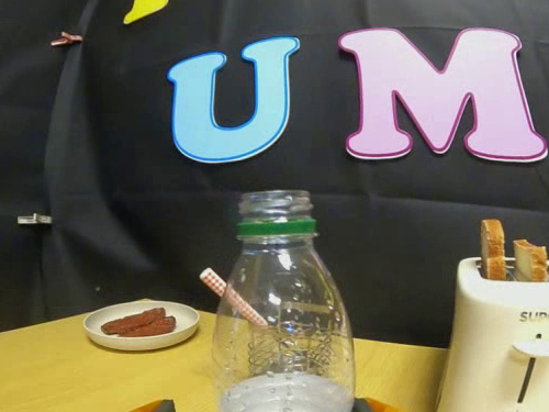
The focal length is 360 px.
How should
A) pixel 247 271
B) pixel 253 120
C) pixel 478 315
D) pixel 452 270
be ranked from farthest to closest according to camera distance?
1. pixel 253 120
2. pixel 452 270
3. pixel 478 315
4. pixel 247 271

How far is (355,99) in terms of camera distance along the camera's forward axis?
610mm

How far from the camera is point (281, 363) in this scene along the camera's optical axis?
11.5 centimetres

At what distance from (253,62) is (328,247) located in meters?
0.470

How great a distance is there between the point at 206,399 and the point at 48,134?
3.624 feet

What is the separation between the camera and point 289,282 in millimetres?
126

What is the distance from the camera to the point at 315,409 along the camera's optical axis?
0.110 meters

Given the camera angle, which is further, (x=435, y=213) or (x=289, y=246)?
(x=435, y=213)

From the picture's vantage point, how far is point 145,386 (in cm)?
33.8

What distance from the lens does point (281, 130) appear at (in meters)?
0.673

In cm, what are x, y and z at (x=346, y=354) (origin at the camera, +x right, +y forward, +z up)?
(2.8, 12.3, -6.3)

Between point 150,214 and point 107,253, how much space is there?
0.211 meters

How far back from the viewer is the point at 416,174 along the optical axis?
554mm

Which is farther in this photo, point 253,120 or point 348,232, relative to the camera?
point 253,120

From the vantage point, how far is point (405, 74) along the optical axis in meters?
0.570

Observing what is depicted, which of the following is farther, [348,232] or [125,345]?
[348,232]

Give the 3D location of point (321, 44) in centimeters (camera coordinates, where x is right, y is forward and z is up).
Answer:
(9.2, 64.8, 37.3)

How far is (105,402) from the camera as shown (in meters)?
0.292

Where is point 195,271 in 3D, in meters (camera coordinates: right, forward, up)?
(-0.170, 0.750, -0.160)

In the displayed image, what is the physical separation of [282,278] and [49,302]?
3.645ft

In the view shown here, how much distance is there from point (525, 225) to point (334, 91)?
1.376 ft

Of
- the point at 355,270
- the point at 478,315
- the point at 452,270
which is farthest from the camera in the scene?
the point at 355,270

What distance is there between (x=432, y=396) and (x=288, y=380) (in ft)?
0.980
